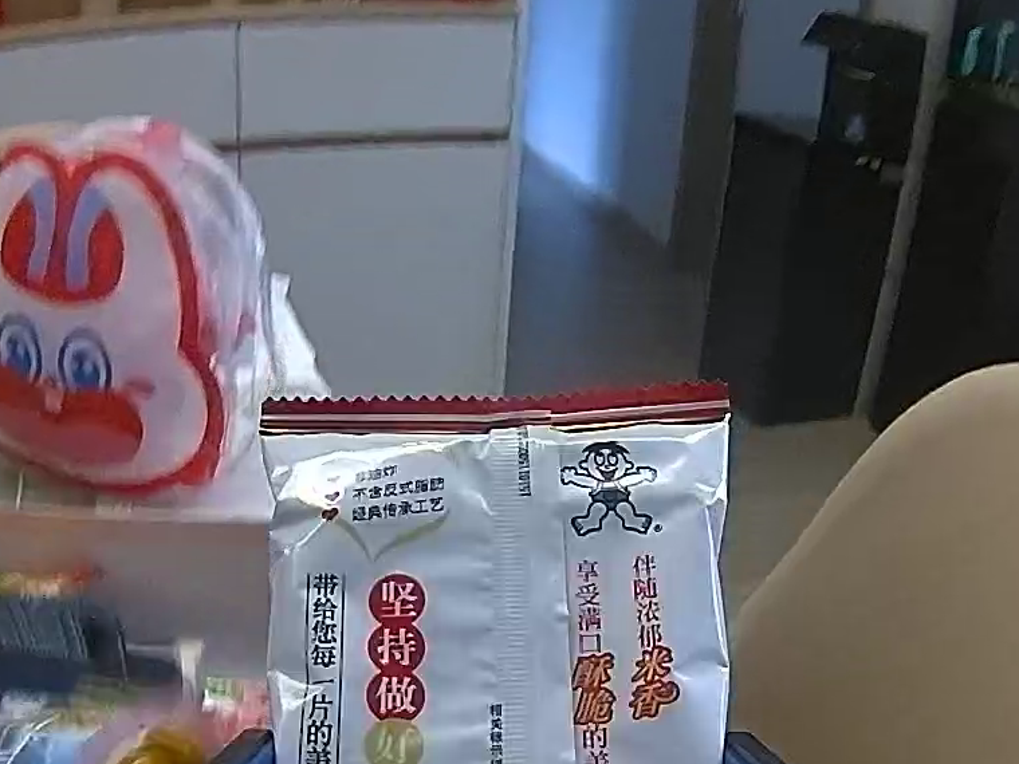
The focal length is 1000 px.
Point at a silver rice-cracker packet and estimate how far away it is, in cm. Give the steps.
Pixel: (503, 661)
Edge pixels: (271, 673), (728, 656)
Apparent size = √((728 - 271)² + (673 - 656)²) = 457 px
Physical size ≈ 6.1 cm
Depth = focal length × physical size / apparent size = 1000 × 6.1 / 457 = 13.3 cm
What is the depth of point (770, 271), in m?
2.255
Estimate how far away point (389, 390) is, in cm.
170.2
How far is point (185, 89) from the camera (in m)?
1.328
